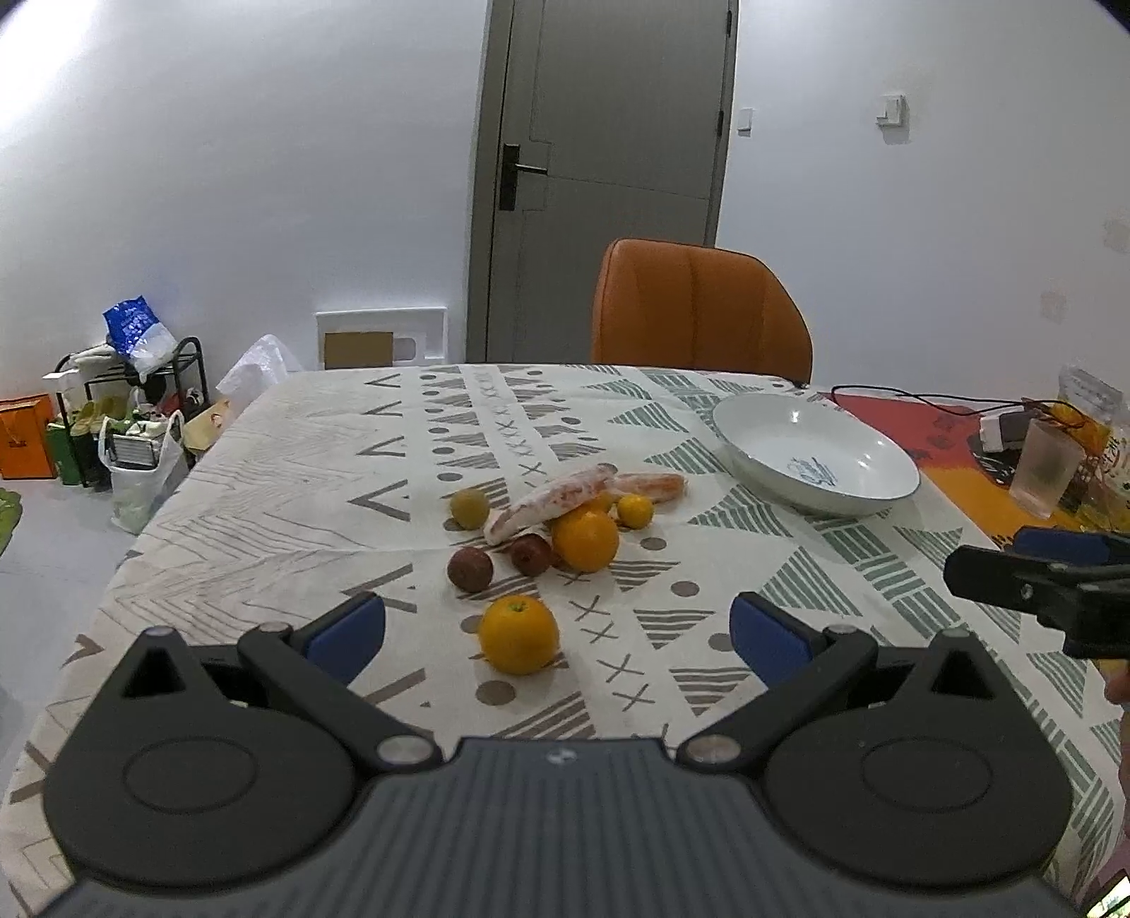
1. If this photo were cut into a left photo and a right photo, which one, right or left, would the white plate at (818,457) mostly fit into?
Right.
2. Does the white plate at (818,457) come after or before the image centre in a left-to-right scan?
After.
